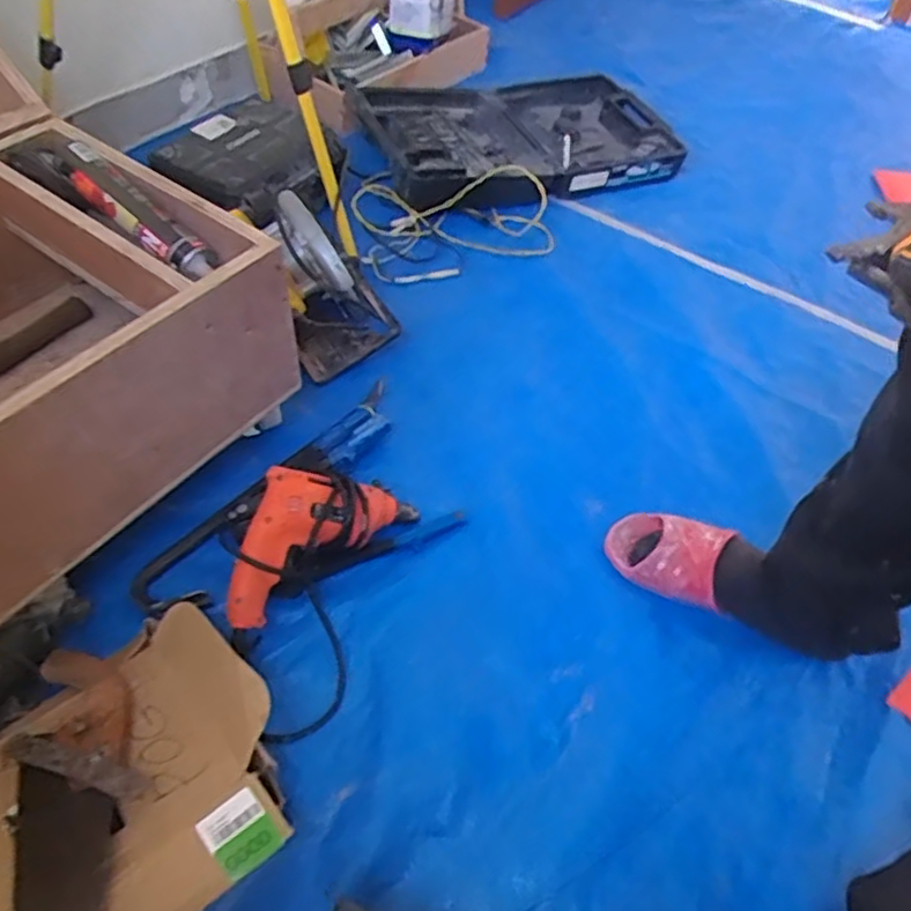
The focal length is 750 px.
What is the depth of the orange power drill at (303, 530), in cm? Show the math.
Endpoints: (230, 627), (405, 503)
Actual size ≈ 24.8 cm
Size in pixels = √((405 − 230)² + (627 − 503)²) = 214 px
Distance = focal length × actual size / size in pixels = 750 × 24.8 / 214 = 86.9 cm
